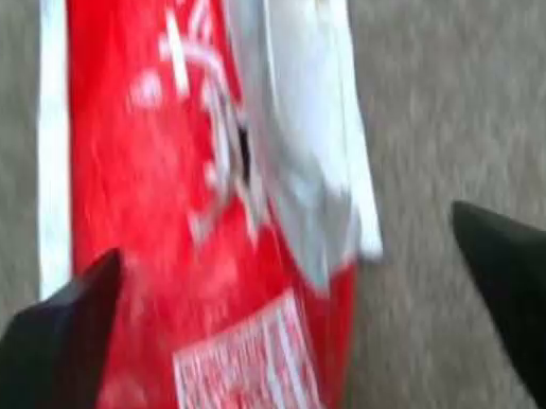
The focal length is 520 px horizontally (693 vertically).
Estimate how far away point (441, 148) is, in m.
0.155
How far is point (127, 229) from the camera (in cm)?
13.2
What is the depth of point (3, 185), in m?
0.148
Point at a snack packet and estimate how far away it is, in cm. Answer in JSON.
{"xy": [204, 136], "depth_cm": 13.4}
